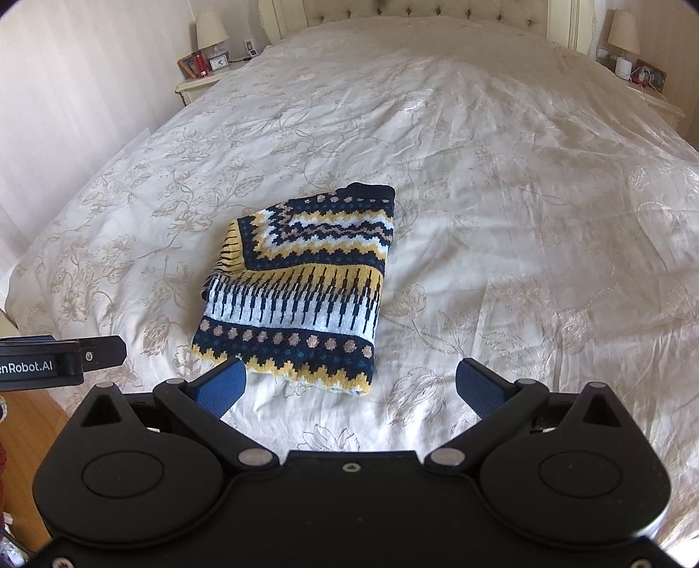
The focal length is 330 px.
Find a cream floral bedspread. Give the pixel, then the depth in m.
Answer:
(524, 218), 0.399 m

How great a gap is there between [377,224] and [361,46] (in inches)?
44.79

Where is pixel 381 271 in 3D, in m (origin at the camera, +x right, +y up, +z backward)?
(0.032, 0.019, -0.371)

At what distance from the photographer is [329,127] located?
0.65 meters

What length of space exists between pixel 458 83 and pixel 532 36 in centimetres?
85.8

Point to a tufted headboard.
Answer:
(419, 8)

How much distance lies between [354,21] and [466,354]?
1.69 m

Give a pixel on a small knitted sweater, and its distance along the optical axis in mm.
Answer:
(302, 284), 365 mm

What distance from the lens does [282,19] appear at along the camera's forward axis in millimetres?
1366

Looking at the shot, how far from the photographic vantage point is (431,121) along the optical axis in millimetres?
615

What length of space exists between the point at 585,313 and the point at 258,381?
14.69 inches

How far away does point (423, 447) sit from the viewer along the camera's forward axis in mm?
278

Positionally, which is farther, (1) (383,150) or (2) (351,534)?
(1) (383,150)

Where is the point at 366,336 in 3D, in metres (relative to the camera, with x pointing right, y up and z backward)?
(0.013, -0.049, -0.330)

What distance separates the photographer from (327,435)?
0.31m

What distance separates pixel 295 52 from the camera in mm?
1126

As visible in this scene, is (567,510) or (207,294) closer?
(567,510)

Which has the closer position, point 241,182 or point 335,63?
point 241,182

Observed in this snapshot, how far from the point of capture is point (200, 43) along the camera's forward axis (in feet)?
4.65

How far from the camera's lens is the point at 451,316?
340 millimetres
